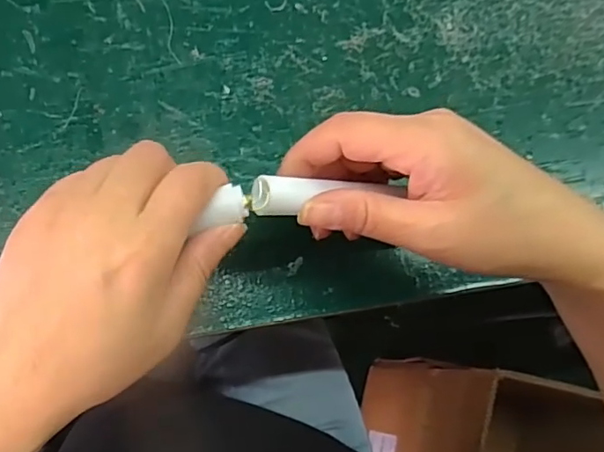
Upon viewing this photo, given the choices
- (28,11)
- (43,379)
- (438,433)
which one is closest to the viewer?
(43,379)

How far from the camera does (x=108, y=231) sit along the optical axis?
18.9 centimetres

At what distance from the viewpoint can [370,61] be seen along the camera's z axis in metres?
0.354

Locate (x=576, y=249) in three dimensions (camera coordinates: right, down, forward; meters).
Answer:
(0.104, 0.011, 0.239)

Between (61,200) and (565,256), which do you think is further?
(565,256)

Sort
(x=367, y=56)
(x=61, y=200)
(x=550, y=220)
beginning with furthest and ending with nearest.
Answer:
1. (x=367, y=56)
2. (x=550, y=220)
3. (x=61, y=200)

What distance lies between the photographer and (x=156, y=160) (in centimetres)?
21.5

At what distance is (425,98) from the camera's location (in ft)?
1.177

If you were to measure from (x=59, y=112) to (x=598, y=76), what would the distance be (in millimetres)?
330

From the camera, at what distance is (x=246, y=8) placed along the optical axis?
338mm

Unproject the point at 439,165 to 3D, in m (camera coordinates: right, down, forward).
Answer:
(0.050, -0.022, 0.229)

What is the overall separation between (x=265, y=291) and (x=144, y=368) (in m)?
0.110

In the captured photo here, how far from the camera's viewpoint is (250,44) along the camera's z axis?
0.334 metres

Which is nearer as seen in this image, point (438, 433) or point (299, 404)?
point (299, 404)

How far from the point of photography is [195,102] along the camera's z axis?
0.317 m

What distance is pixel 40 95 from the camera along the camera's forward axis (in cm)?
29.2

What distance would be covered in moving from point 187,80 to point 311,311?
15.1cm

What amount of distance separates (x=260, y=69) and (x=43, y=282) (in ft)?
0.643

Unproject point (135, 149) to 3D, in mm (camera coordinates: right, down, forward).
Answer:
(-69, -31, 217)

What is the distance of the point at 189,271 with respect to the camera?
0.214m

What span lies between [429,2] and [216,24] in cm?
13.4

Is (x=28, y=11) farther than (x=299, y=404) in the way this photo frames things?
No

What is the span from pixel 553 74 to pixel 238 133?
0.202m
